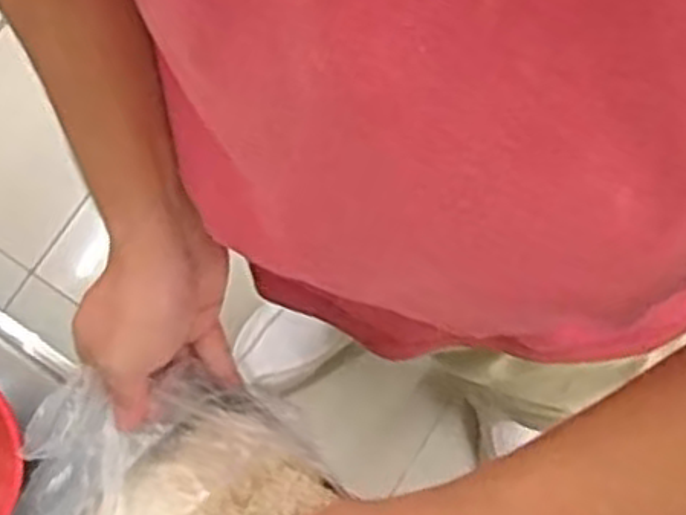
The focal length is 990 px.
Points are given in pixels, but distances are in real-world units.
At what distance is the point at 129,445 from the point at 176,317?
0.274ft

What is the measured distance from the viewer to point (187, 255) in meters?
0.52

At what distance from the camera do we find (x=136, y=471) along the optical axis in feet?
1.78

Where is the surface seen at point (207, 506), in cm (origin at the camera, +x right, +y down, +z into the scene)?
(-7.4, 13.5, 53.3)

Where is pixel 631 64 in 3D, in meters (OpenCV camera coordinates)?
(0.070, -0.047, 0.244)

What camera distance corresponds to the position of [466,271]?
374 millimetres

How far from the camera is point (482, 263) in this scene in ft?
1.18

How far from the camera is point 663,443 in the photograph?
36.4 cm

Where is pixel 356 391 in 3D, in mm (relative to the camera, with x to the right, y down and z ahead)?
(18, 199, 1466)

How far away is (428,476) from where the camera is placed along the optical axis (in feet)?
4.67

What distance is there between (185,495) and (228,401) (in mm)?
60

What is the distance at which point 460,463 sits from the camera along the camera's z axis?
1427 millimetres

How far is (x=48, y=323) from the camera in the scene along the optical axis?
1.46m

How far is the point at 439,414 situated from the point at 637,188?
1200mm

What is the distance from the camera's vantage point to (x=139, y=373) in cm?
52.8
